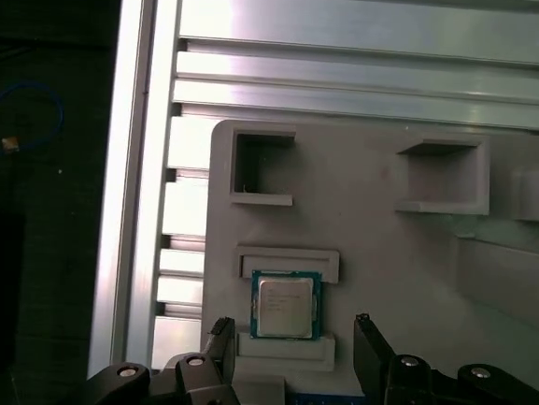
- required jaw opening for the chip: 1.4 in
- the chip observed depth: 7.8 in
